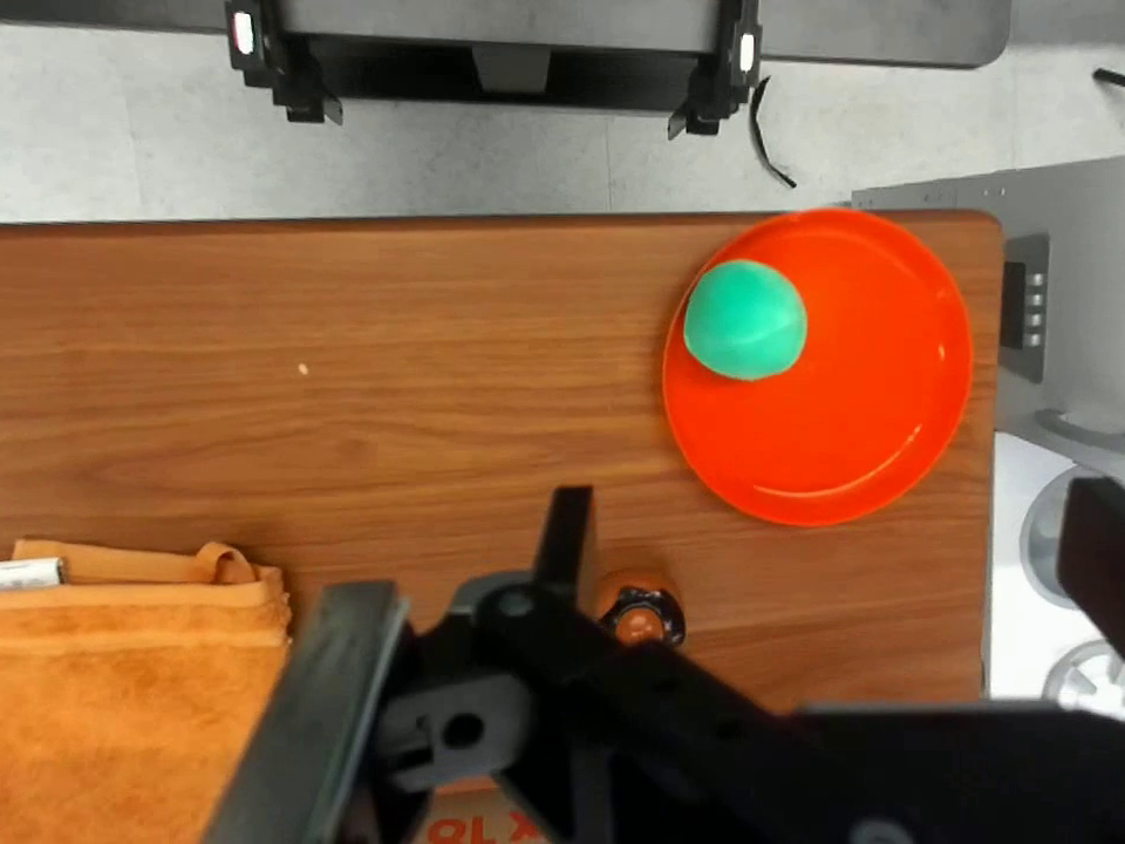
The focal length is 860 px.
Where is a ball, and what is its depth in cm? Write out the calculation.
Position in the image: (744, 319)
Edges: (683, 320), (805, 320)
Span in pixels = 805 - 683 = 122 px
Physical span ≈ 6.5 cm
Distance = focal length × physical span / span in pixels = 860 × 6.5 / 122 = 45.8 cm
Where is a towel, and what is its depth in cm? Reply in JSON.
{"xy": [106, 703], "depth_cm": 46.3}
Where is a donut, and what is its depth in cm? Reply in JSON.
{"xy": [642, 608], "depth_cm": 51.0}
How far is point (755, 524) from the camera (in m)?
0.54
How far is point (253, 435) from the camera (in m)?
0.47
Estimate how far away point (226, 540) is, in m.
0.48
